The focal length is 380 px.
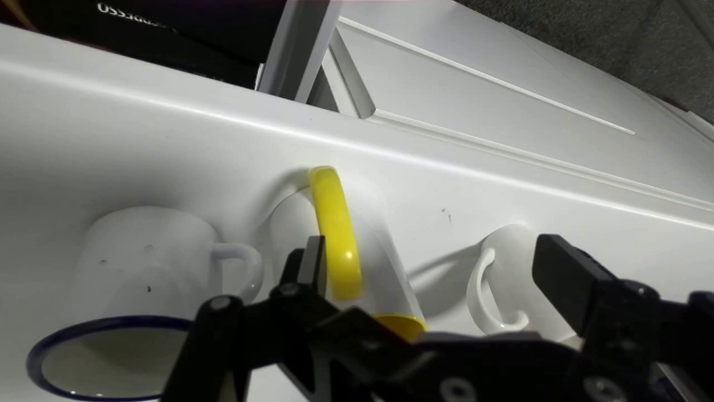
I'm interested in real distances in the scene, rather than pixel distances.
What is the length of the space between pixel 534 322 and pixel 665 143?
67.9cm

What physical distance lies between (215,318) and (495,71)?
1.809 feet

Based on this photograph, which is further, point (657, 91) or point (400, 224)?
point (657, 91)

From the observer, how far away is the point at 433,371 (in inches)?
2.94

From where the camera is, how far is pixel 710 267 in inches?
20.52

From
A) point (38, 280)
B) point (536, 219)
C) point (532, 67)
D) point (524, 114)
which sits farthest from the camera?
point (532, 67)

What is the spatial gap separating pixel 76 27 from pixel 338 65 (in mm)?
222

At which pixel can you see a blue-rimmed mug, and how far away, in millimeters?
[145, 262], 194 millimeters

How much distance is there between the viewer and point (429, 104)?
34.5 cm

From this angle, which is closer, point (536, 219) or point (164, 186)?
point (164, 186)

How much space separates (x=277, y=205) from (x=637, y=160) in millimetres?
520

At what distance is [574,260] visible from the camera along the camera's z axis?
0.431ft

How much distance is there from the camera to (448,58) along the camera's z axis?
484 millimetres

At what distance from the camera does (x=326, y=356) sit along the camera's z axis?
9.1 cm

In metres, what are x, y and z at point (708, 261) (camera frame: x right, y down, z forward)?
(0.470, 0.080, 0.502)

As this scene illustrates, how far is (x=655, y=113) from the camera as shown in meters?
0.992

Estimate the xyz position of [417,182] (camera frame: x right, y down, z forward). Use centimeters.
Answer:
(4.6, -1.2, 26.6)

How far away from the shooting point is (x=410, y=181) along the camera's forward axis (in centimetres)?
26.3
